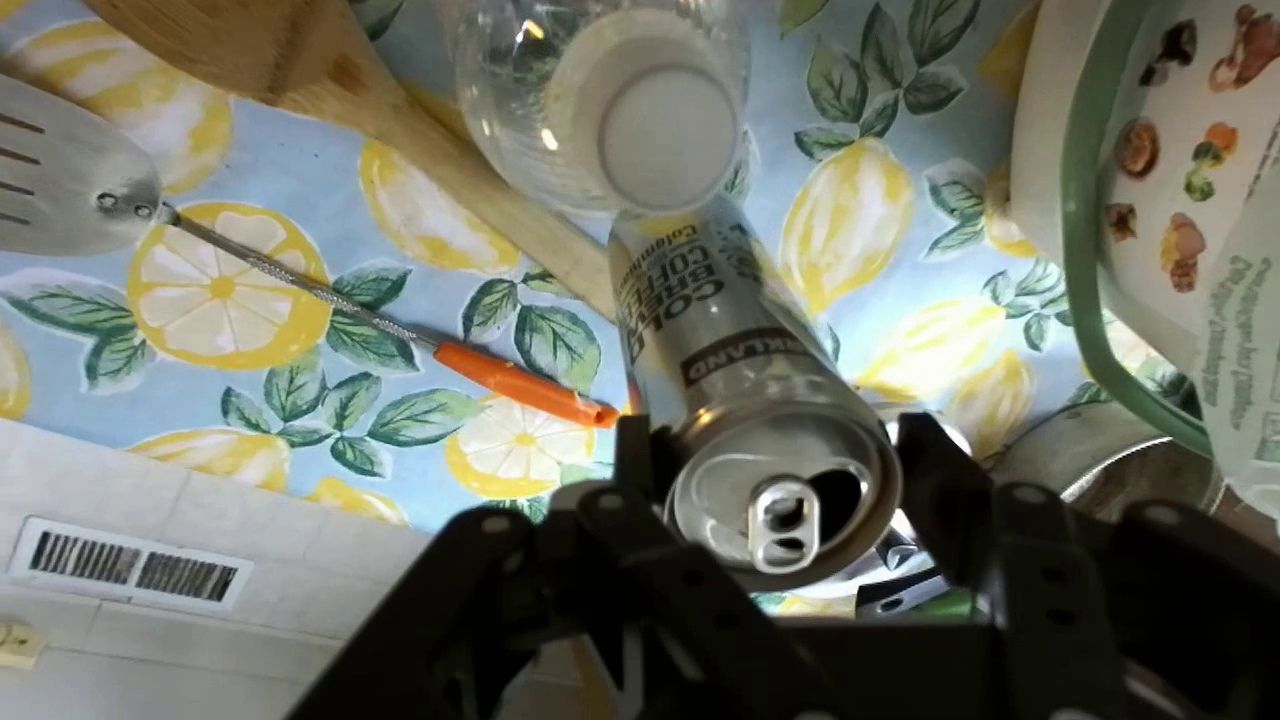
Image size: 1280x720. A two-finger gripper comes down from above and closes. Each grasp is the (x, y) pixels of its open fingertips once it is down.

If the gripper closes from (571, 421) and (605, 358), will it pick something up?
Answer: No

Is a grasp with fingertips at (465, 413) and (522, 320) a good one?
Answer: Yes

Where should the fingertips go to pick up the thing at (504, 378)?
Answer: [[422, 370], [457, 316]]

